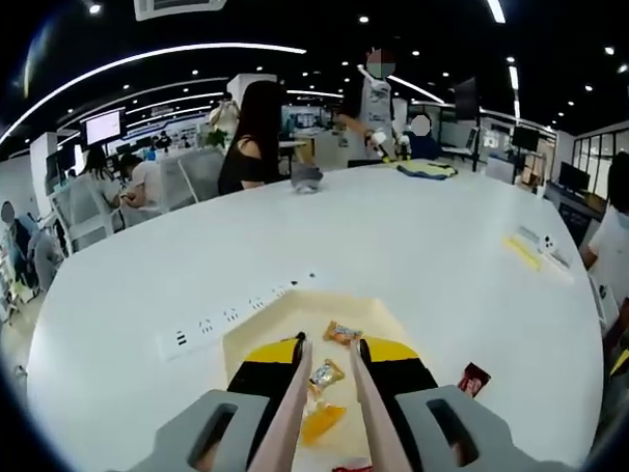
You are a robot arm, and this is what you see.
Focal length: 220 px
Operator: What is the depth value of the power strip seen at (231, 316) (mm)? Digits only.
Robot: 281
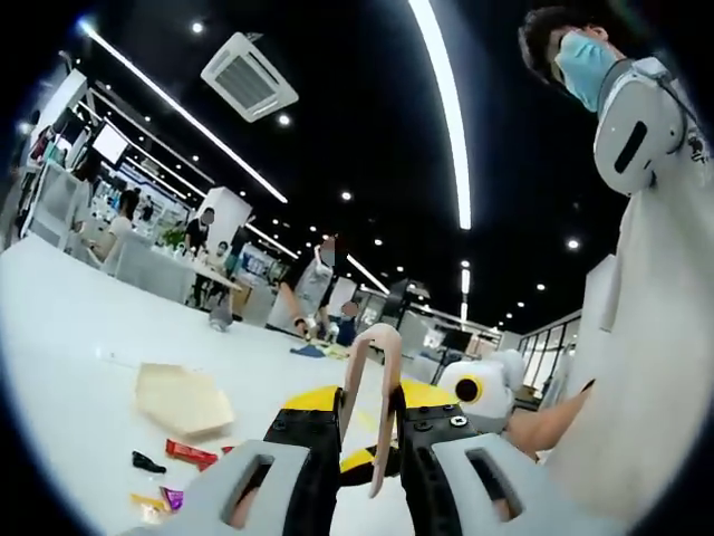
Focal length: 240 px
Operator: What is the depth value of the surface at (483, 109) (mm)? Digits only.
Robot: 1419
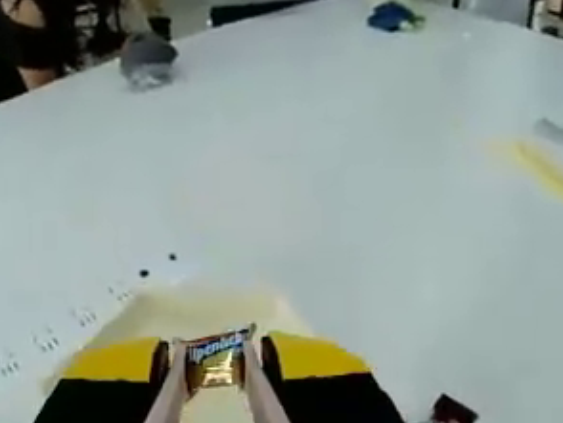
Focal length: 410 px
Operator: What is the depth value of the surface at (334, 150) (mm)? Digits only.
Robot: 550
